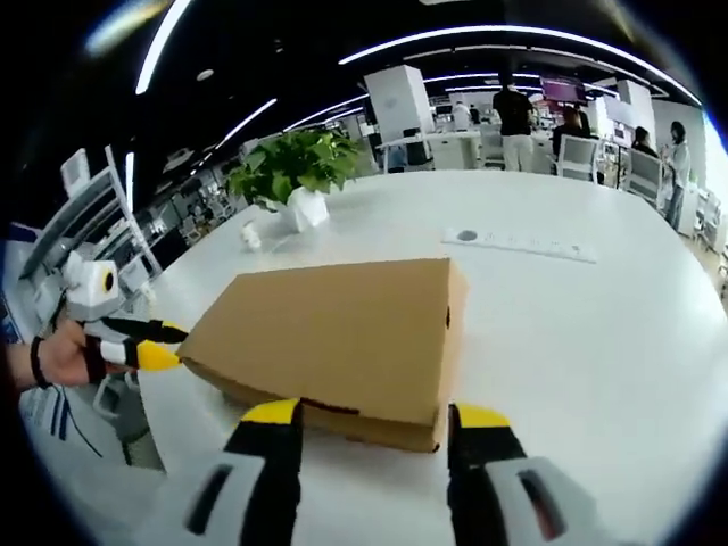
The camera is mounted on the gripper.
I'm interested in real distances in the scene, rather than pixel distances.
Measure how far the spot at pixel (357, 465) and the spot at pixel (176, 363) are from each other. Roughly is fine. Tell me briefly.
Answer: roughly 0.20 metres
What's the range from the camera to the spot at pixel (444, 267)? Roughly is fine. Tell me briefly.
Answer: Estimated at 0.19 metres.
In this picture, how far from the camera is the spot at pixel (524, 211)? Roughly is fine. Tell me briefly.
Answer: Somewhere near 0.45 metres.
Work out how far the spot at pixel (370, 149) is from the camera's viewpoint. Roughly is fine. Tell me briefly.
Answer: Maybe 4.74 metres.
Next, the distance between the spot at pixel (529, 184) and the spot at pixel (319, 273). Roughly is fine. Tell me briefly.
Answer: About 0.72 metres, straight-line.
